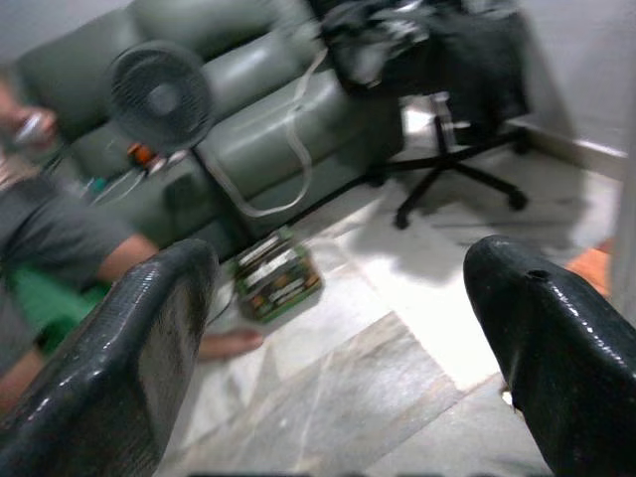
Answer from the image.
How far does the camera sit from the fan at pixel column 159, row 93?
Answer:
98.4 cm
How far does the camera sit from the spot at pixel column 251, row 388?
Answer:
110.5 cm
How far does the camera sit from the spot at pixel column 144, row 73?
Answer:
95.3 cm
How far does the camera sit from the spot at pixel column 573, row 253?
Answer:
103.6 cm
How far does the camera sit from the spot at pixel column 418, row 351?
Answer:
99.9 cm
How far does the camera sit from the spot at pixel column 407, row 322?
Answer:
107.6 cm
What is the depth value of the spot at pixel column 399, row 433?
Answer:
87.1 cm
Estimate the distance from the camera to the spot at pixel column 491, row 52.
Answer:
93.4 cm
